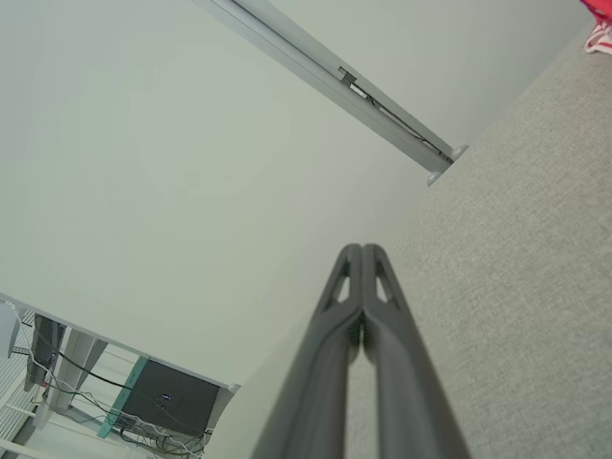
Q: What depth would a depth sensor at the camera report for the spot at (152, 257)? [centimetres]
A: 95.1
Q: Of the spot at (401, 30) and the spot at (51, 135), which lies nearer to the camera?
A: spot at (401, 30)
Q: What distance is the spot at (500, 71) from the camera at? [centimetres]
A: 57.1
